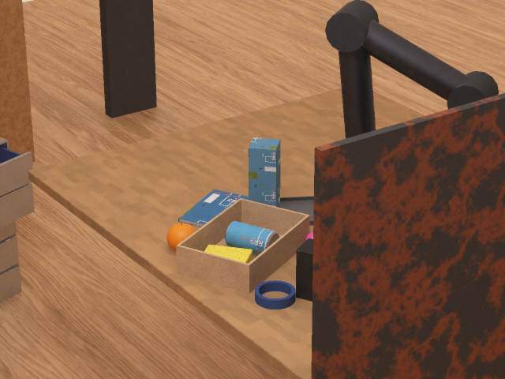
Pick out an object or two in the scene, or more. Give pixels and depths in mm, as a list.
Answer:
- can (249, 237): 3358 mm

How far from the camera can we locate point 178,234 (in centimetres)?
336.6

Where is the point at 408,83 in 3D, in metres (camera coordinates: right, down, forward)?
(0.749, -0.510, 6.640)

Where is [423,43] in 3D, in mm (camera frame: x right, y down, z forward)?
(885, -754, 7157)

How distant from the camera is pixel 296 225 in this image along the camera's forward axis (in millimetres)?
3370

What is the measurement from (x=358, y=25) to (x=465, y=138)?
0.42 meters

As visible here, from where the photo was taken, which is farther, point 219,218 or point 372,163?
point 219,218

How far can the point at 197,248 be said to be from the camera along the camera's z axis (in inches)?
132.21

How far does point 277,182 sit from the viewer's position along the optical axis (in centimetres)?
351.1

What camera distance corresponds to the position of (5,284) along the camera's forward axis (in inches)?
186.42

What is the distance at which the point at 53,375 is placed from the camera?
4337 millimetres

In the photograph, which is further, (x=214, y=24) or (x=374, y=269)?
(x=214, y=24)

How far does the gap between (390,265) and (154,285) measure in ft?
6.99

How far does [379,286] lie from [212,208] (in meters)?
0.87

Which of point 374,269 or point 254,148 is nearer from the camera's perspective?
point 374,269

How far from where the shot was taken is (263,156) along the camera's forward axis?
11.372 feet

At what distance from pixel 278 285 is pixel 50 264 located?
1948 millimetres

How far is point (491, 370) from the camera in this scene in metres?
3.15
